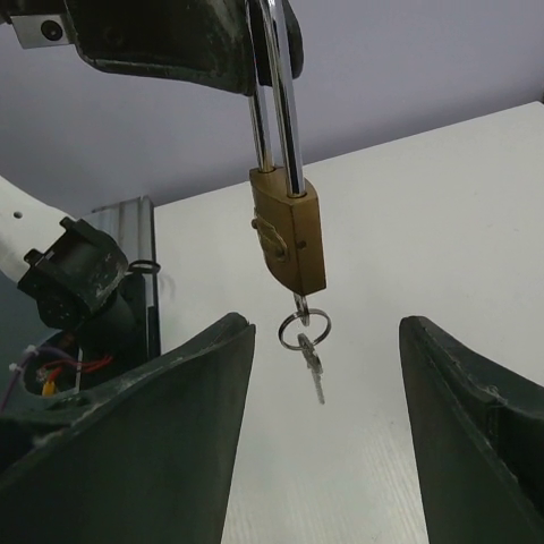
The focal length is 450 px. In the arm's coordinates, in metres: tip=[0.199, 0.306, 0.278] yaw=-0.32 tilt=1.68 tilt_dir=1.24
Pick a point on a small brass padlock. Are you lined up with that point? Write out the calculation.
Small brass padlock: at (286, 221)
Going straight down, the gripper lands at: (325, 324)
Gap right in the image ≈ -0.003 m
Gap up in the image ≈ -0.006 m (measured in the arm's xy plane; from this camera angle, the point appears above the landing spot)
Image right, in the arm's axes = (cos(yaw), sin(yaw)) = (cos(-0.32), sin(-0.32)) = (0.949, -0.315)
Image up, in the arm's axes = (-sin(yaw), cos(yaw)) = (0.315, 0.949)
Move = gap right · image right + gap up · image up = -0.003 · (0.949, -0.315) + (-0.006) · (0.315, 0.949) = (-0.005, -0.005) m
Goal = tip + move = (0.199, 0.306) + (-0.005, -0.005) = (0.194, 0.301) m
Distance to move = √((-0.005)² + (-0.005)²) = 0.007 m
Lined up (within 0.02 m)? 0.007 < 0.02, so yes
